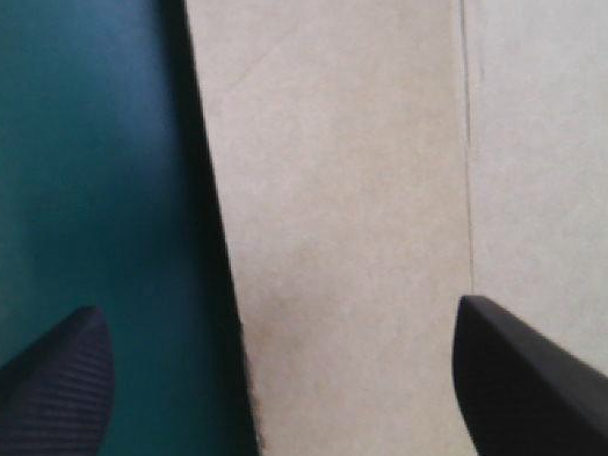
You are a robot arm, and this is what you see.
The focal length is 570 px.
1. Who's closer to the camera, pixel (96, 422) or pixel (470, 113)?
Pixel (96, 422).
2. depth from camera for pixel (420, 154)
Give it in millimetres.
About 206 millimetres.
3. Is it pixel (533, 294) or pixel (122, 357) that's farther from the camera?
Pixel (533, 294).
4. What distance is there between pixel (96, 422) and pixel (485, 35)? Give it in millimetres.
About 176 millimetres.
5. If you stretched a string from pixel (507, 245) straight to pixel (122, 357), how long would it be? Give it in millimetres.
About 146 millimetres.
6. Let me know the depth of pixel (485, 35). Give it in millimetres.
About 205 millimetres.
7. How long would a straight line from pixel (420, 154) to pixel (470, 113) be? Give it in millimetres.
About 25 millimetres.
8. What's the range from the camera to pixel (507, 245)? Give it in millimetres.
About 226 millimetres.
